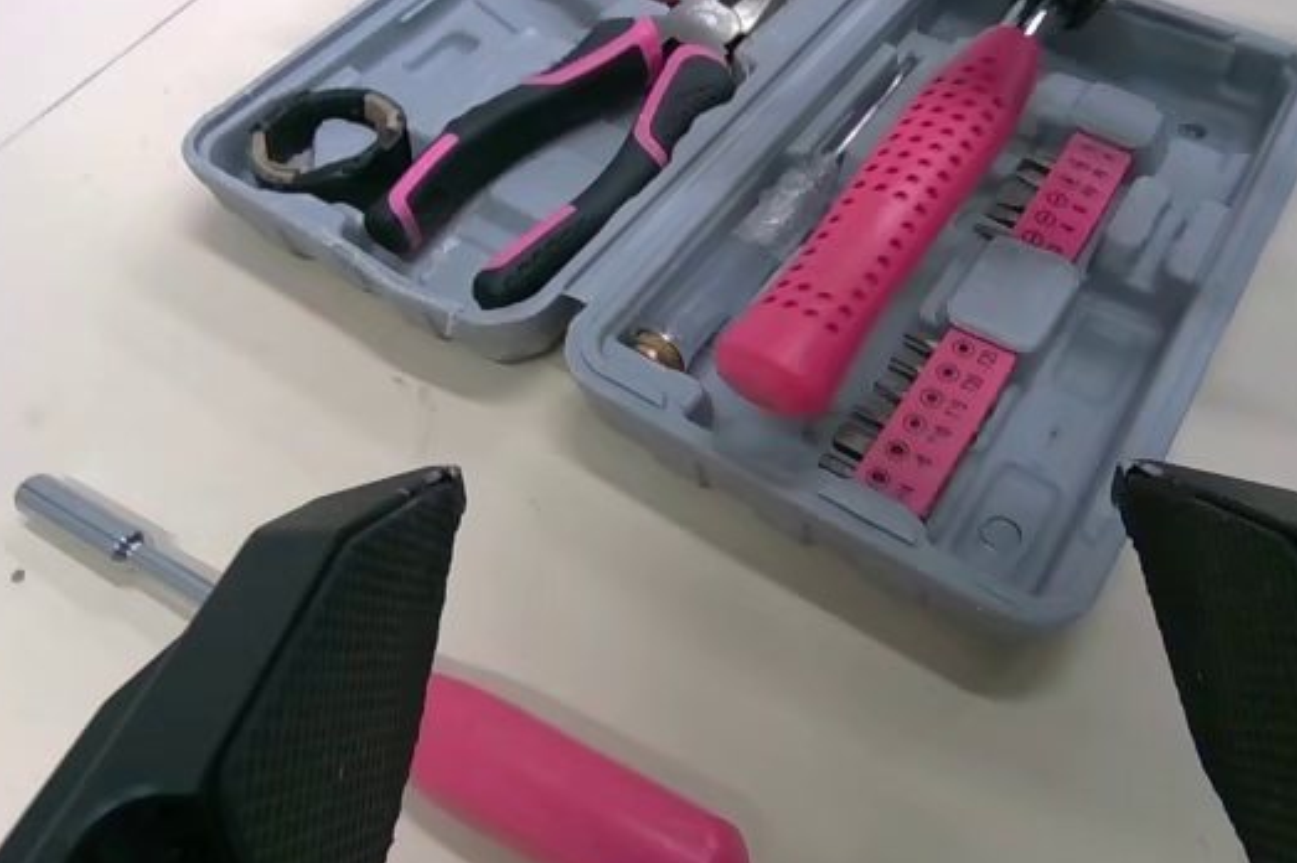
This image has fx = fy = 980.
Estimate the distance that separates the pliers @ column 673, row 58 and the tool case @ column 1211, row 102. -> 155 mm.
